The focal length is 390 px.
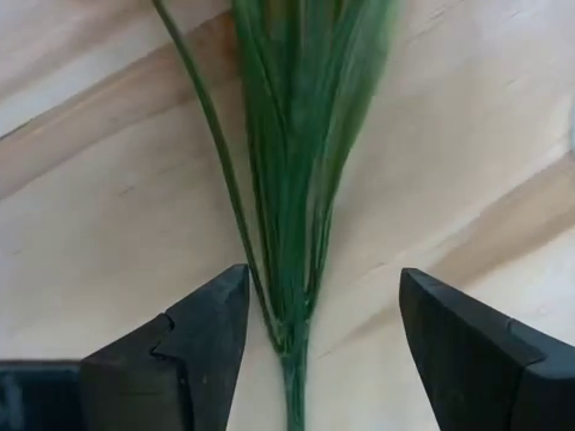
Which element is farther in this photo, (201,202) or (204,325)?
(201,202)

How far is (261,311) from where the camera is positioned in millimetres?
122

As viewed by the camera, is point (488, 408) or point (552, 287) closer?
point (488, 408)

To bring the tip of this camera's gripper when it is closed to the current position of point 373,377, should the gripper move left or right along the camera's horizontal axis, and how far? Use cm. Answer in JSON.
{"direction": "right", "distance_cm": 1.9}

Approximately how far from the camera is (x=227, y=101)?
107 mm

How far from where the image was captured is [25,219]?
100 mm

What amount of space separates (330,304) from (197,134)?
0.07 m

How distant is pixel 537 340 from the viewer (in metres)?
0.07

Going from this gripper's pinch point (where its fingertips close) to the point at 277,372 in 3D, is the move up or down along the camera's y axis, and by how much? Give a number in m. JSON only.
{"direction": "down", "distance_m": 0.032}

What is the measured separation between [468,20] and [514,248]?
83mm

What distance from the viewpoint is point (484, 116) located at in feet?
0.42

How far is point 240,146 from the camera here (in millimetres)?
110

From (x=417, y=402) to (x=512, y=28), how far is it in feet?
0.45

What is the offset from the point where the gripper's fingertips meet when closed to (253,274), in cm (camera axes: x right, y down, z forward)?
(-2.2, -0.2, 0.9)

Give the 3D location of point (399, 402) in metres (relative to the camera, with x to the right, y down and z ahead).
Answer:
(0.043, 0.071, 0.145)

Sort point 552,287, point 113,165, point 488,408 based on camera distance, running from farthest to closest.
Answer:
point 552,287, point 113,165, point 488,408

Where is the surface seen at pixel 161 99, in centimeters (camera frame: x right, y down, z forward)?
(-3.3, -3.0, 10.2)

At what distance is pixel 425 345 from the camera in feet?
0.29

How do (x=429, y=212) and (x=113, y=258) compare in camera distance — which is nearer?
(x=113, y=258)

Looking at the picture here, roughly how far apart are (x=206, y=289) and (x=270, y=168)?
0.04 m

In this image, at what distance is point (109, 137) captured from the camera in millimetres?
101

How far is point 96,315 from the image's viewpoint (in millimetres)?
109

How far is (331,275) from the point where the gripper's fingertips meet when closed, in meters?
0.02

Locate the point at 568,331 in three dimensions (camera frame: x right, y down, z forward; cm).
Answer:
(12.0, 5.0, 16.2)

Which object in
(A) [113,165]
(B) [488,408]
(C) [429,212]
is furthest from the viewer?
(C) [429,212]

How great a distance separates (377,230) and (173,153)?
6.8 centimetres
